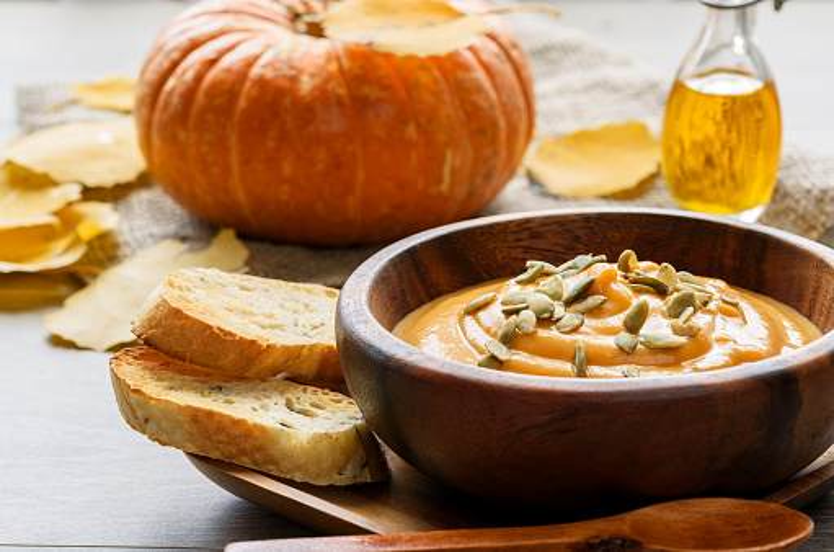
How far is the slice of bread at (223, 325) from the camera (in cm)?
132.9
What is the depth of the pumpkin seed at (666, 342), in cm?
124.1
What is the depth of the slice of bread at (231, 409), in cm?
127.3
